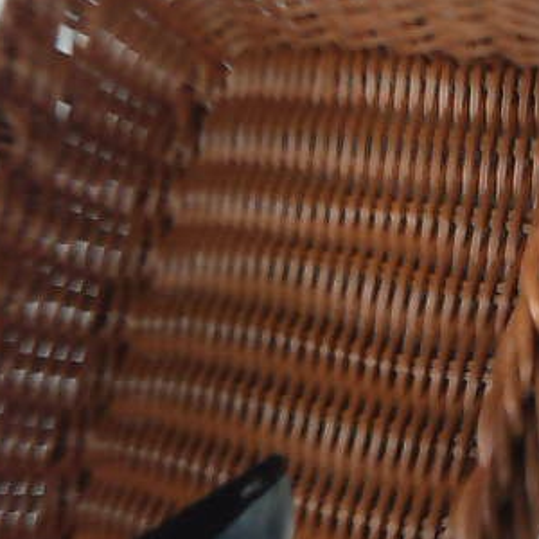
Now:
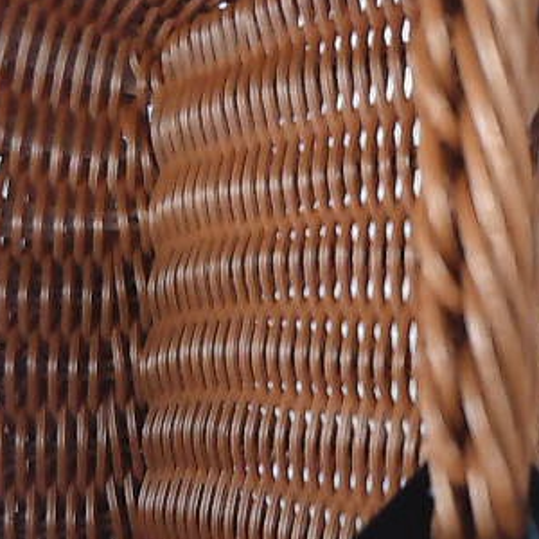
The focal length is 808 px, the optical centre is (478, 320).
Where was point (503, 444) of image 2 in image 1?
moved
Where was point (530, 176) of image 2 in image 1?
moved
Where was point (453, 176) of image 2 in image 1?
moved
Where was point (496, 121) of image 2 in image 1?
moved
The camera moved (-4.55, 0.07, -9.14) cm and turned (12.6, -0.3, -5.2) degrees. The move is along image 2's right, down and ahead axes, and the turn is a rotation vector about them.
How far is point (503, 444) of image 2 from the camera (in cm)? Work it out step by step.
Same point in image 1: it moved, so can't triangulate
Estimated depth ≈ 10.5 cm
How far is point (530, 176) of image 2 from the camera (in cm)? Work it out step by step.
Same point in image 1: it moved, so can't triangulate
Estimated depth ≈ 10.8 cm
